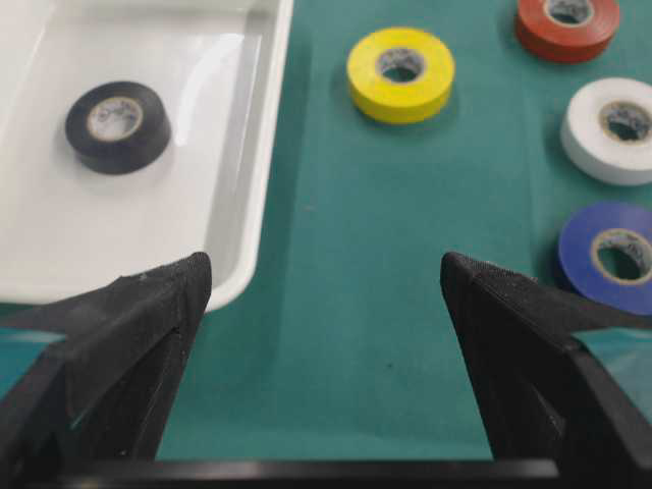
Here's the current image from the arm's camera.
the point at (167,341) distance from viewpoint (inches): 5.5
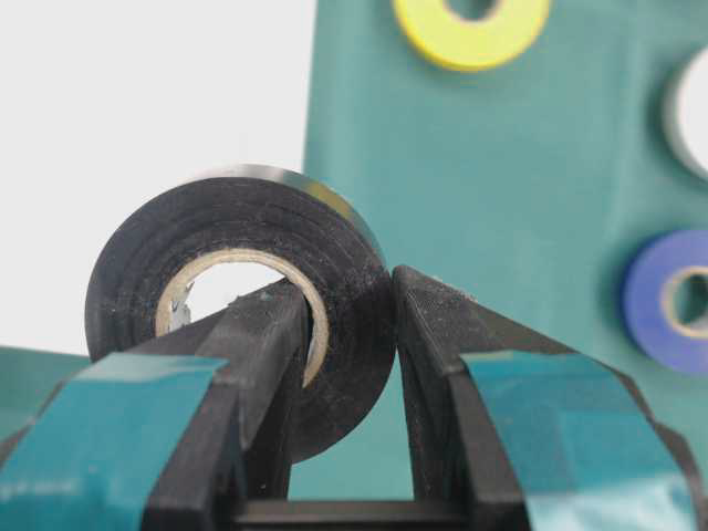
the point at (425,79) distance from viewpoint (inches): 14.8
